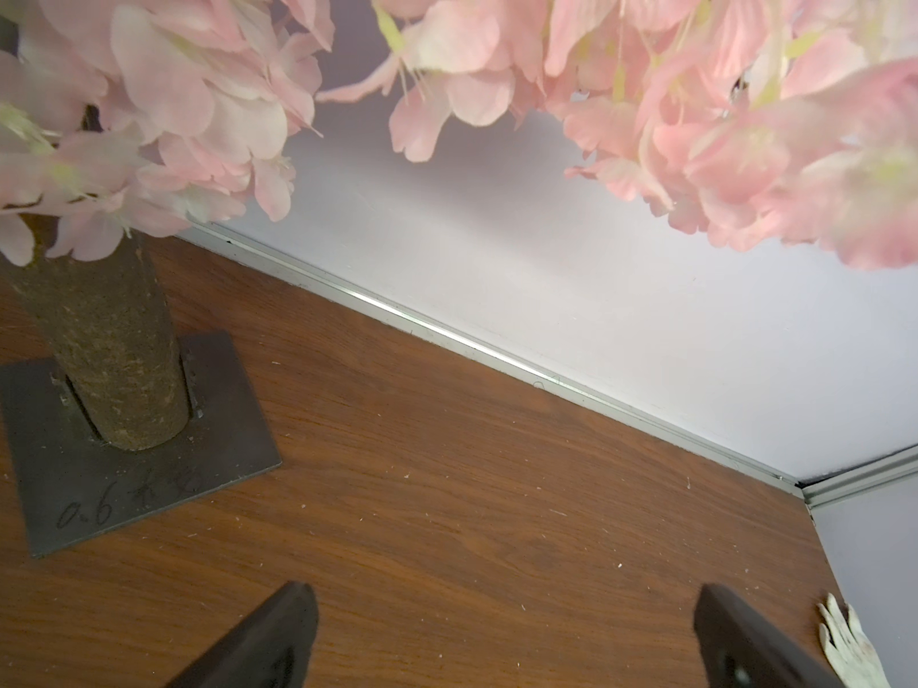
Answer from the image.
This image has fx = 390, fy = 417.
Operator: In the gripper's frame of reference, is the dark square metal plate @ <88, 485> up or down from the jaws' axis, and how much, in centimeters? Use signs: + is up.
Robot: -10.1
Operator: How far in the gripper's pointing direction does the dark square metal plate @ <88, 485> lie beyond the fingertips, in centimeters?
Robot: 13.8
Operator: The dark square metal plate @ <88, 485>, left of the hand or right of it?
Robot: left
